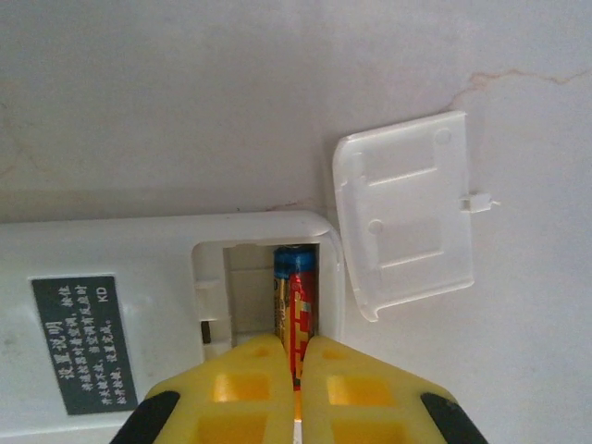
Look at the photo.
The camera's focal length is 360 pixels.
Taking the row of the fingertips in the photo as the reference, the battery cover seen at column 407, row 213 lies above it.
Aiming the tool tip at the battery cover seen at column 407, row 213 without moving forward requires 1.1 in to the right and 1.3 in up.
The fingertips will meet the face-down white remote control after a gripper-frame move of 1.5 in to the left, 1.4 in up and 0.2 in back.
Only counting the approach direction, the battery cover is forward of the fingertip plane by 0.5 in.
